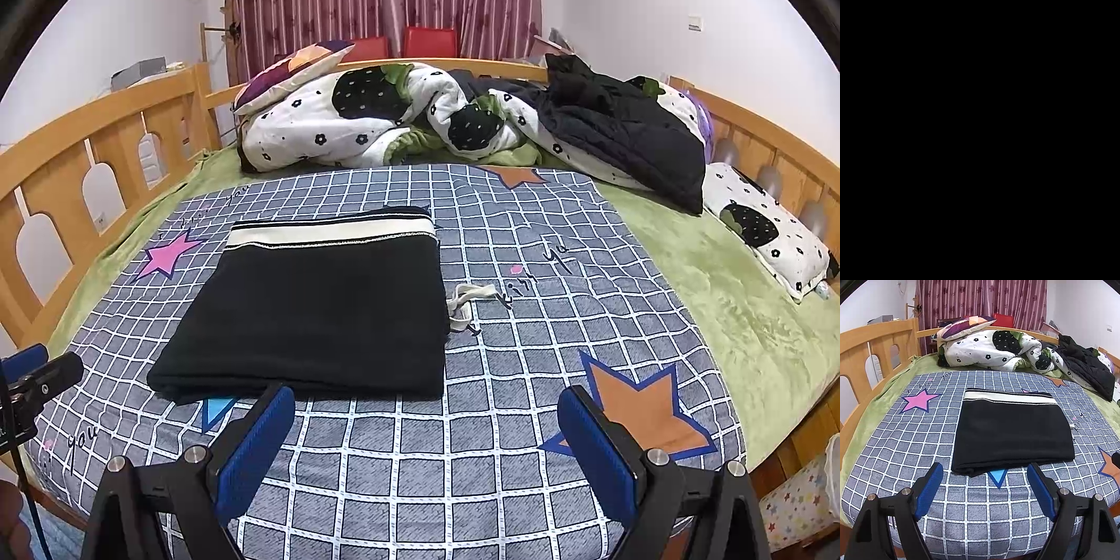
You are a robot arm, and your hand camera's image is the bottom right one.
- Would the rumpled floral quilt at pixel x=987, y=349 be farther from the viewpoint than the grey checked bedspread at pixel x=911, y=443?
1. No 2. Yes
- 2. Yes
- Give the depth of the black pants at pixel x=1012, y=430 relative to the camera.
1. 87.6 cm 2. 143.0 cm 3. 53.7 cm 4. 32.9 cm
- 4. 32.9 cm
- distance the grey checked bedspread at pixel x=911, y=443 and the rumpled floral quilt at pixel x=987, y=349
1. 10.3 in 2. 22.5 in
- 2. 22.5 in
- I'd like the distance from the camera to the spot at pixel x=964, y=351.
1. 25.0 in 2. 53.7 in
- 1. 25.0 in
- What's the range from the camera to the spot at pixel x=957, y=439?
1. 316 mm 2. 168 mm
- 1. 316 mm
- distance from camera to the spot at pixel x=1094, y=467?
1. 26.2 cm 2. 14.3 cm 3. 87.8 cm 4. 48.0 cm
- 1. 26.2 cm
